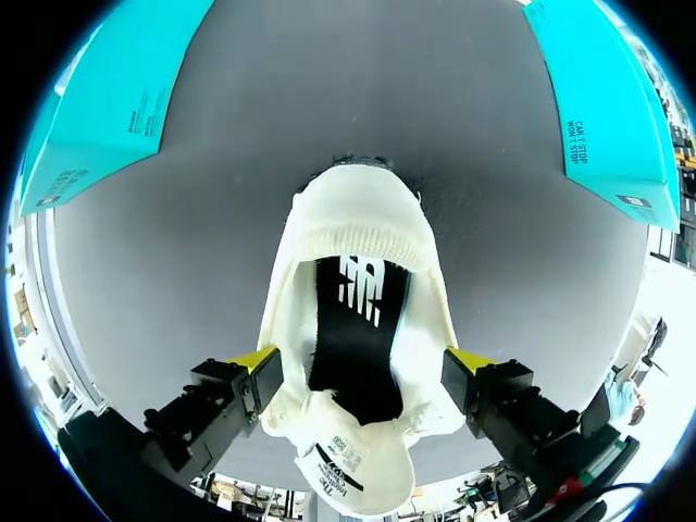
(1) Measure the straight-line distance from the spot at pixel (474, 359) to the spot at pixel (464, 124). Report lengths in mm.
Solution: About 178 mm.
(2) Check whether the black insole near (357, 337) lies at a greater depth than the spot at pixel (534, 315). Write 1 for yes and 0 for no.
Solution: 0
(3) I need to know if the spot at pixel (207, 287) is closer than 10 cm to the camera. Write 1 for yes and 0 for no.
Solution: 0
